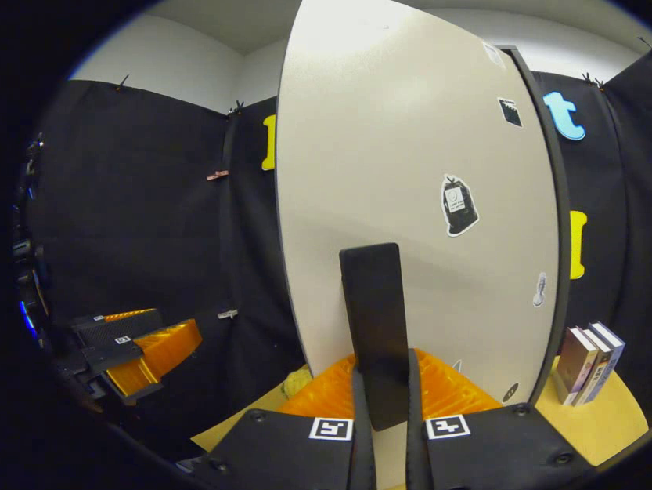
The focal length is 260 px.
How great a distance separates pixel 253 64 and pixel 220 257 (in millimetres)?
943

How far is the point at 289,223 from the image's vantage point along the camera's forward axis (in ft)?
0.379

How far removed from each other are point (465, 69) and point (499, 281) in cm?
16.8

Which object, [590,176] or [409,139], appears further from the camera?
[590,176]

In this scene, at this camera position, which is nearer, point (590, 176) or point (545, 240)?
point (545, 240)

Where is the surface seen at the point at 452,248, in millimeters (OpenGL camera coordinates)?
(67, -3, -122)

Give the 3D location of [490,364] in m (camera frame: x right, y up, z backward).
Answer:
(0.106, -0.096, -0.126)

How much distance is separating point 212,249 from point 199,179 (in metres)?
0.184

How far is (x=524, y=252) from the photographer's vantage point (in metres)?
0.121

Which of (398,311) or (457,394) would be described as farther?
(398,311)

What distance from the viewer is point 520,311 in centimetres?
12.4

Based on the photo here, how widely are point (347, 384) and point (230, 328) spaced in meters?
0.546

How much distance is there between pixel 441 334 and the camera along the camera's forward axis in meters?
0.125

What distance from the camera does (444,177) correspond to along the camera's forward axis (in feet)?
0.392

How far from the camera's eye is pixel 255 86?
2.635ft

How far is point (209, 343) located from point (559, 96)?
1.012 meters

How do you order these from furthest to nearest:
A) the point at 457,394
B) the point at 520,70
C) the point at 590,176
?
1. the point at 590,176
2. the point at 520,70
3. the point at 457,394

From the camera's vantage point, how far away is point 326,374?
0.109 meters

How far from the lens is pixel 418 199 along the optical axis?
12.1cm

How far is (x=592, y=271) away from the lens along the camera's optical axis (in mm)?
271

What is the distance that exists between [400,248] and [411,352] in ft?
0.209

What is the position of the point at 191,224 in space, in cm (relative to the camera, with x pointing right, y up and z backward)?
(-29.7, 4.6, -49.0)

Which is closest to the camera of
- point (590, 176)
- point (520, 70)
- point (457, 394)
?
point (457, 394)
